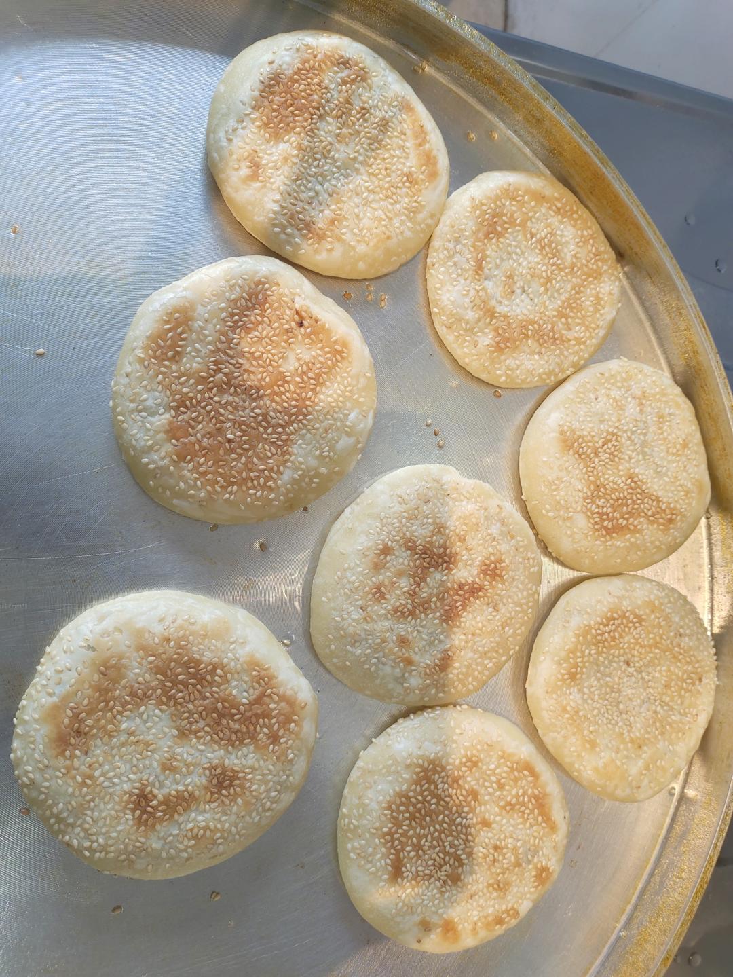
Prompt: Tell me the distance from the viewpoint to the round flatbread at <164, 734>.
Response: Close to 0.318 metres.

Prompt: What depth would a depth sensor at the camera report for the spot at pixel <28, 664>?
Response: Looks like 0.324 metres.

Prompt: What's the spatial distance between the spot at pixel <28, 664> and the spot at pixel <457, 47>?
Response: Around 0.249 metres.

Prompt: Depth estimate for the spot at pixel <136, 306>, please.
Response: About 0.330 metres.

